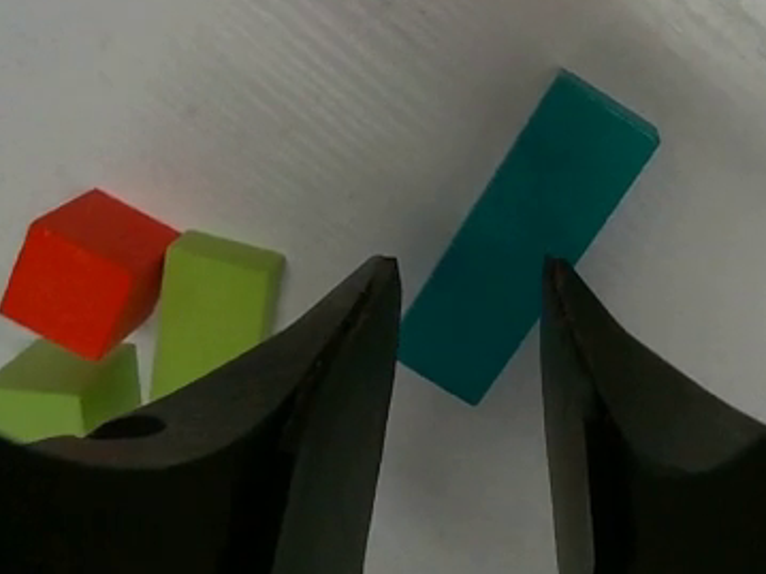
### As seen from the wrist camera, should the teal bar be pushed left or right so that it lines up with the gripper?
left

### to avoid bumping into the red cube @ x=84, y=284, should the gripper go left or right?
right

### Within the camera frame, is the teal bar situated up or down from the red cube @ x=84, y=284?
up

